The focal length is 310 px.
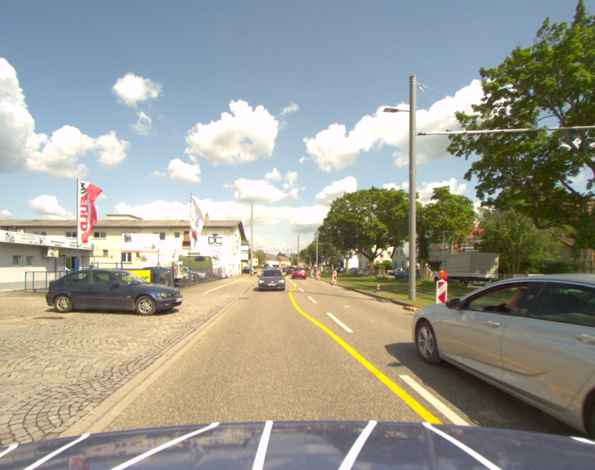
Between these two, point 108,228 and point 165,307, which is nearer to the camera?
point 165,307

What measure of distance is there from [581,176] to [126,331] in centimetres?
2696

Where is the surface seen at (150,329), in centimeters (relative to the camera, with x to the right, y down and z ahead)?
(-396, 252, 763)

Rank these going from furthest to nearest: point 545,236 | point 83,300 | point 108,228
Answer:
point 108,228 → point 545,236 → point 83,300

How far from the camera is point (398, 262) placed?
74493 millimetres

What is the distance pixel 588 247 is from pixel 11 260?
30858 mm

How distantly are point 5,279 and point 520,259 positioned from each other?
40947 mm

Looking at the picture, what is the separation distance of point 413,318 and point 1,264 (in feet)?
69.6

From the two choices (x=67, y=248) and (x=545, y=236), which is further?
(x=545, y=236)

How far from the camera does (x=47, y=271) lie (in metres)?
19.1

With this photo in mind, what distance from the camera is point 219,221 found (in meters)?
47.4

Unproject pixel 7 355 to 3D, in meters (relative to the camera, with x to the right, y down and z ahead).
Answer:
(-5.26, 2.17, 4.87)

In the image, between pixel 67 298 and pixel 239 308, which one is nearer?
pixel 67 298

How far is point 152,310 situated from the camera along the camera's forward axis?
8.59 meters

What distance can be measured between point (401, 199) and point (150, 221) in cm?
3565

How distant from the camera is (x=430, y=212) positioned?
1183 inches

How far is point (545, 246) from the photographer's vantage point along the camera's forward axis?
31916 mm

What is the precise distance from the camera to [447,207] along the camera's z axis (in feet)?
98.1

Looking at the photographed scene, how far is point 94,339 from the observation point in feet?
20.5

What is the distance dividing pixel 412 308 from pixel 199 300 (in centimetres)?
939

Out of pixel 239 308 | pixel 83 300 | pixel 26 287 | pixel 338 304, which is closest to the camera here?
pixel 83 300

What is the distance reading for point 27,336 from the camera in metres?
6.33

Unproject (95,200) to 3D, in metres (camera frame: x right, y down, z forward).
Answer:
(-10.27, -1.77, 14.89)
